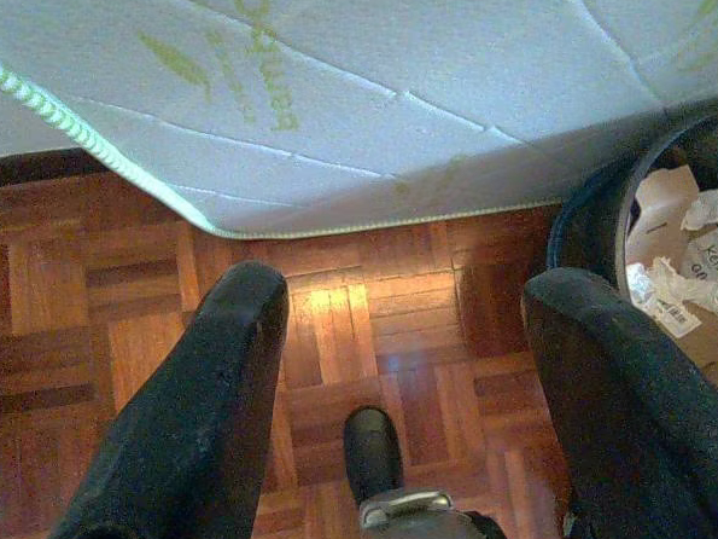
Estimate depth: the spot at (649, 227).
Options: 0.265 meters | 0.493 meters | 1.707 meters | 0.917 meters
0.493 meters
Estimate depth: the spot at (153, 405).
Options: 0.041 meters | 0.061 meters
0.061 meters
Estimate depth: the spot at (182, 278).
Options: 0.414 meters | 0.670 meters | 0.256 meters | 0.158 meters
0.670 meters
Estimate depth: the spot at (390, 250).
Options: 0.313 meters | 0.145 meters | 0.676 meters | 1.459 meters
0.676 meters
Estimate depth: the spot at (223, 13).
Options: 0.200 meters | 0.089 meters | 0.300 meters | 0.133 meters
0.200 meters
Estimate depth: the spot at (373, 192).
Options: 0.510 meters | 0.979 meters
0.510 meters
